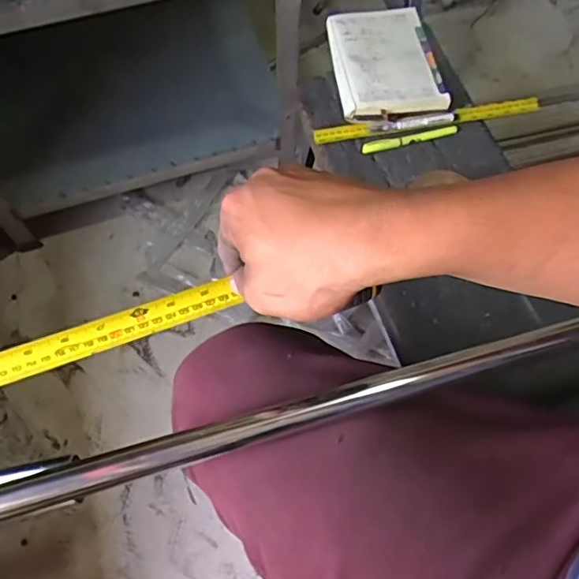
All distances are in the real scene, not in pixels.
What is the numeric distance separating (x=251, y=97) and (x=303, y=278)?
3.229 feet

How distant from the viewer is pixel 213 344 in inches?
18.43

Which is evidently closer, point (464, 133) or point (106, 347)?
point (106, 347)

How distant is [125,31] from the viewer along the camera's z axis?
1118 millimetres

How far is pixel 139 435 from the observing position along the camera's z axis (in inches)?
41.21

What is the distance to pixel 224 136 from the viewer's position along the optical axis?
4.022ft

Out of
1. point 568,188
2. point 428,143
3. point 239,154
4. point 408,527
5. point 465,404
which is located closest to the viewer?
point 568,188

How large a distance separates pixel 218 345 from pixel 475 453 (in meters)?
0.221

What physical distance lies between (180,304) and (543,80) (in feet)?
3.981

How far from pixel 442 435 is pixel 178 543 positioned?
680mm

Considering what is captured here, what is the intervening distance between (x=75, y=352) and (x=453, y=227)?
0.267 m

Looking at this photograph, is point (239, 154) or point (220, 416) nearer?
point (220, 416)

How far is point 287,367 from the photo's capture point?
441 millimetres

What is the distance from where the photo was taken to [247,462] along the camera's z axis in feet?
1.349

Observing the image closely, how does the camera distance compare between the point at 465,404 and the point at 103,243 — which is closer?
the point at 465,404

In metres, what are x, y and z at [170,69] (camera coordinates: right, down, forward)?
(-0.244, -0.453, 1.156)

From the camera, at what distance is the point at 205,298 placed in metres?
0.410

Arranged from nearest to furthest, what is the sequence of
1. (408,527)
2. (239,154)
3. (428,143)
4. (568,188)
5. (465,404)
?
(568,188)
(408,527)
(465,404)
(428,143)
(239,154)

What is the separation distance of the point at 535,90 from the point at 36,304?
1210mm

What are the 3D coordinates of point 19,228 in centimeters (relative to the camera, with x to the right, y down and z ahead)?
(-52.5, -11.9, 109.4)

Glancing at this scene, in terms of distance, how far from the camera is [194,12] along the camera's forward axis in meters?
1.108

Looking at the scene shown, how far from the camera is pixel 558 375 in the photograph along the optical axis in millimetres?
631

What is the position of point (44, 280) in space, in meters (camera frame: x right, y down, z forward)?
(-0.504, -0.019, 1.159)
